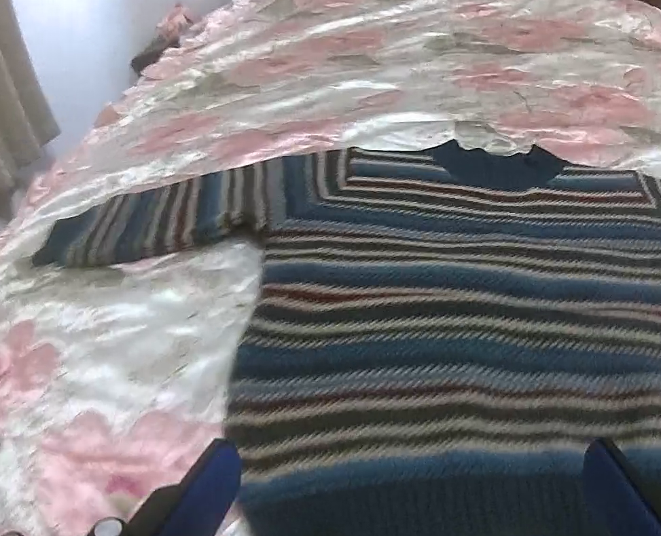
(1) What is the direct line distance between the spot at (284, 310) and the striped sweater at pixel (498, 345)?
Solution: around 18.6 centimeters
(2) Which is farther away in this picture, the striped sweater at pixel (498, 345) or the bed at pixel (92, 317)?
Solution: the bed
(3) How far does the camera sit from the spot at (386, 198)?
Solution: around 49.5 centimeters
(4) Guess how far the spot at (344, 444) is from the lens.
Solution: around 27.5 centimeters
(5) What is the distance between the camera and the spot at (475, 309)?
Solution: around 35.2 centimeters
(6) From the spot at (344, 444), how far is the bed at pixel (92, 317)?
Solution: around 30.8 centimeters
